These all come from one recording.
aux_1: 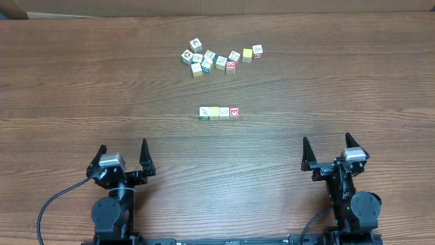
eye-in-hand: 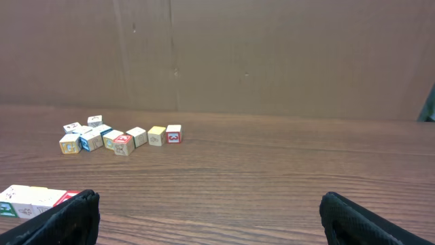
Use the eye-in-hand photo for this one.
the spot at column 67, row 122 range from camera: 579 millimeters
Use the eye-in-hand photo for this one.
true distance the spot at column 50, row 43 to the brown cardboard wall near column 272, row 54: 611 millimeters
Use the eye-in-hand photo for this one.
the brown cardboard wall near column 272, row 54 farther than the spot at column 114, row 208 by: 229 millimeters
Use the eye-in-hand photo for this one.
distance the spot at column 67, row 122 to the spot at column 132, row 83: 197 millimeters
